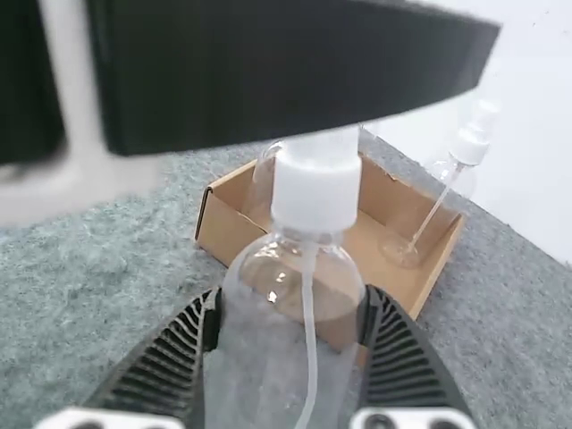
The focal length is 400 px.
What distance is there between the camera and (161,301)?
25.2cm

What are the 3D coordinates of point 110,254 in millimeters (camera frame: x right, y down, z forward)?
(-113, 27, 267)

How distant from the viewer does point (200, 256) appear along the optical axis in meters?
0.285

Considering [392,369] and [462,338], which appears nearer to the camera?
[392,369]

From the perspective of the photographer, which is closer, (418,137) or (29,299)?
(29,299)

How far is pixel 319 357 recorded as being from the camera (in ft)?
0.385

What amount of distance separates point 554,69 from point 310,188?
412mm

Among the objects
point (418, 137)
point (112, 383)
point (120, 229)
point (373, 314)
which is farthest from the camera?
point (418, 137)

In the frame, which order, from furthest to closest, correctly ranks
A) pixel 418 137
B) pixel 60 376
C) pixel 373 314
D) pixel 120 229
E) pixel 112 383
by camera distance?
pixel 418 137, pixel 120 229, pixel 60 376, pixel 373 314, pixel 112 383

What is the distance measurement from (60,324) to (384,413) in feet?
0.685

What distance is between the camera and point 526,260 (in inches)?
15.65

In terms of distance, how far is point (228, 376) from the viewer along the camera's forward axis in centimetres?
12.2

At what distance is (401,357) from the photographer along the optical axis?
0.308 feet

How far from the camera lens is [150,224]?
29.6cm

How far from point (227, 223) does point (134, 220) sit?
3.25 inches

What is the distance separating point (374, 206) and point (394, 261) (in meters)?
0.057

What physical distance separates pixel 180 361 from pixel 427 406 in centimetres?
5.4

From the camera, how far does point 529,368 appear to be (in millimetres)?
286

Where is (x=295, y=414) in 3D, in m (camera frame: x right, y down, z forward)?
(0.004, 0.061, 0.123)

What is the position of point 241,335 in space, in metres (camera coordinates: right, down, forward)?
(-0.012, 0.036, 0.117)

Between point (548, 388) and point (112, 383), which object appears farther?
point (548, 388)

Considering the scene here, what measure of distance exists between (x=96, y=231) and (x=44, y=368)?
9.9 cm

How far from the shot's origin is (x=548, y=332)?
12.59 inches
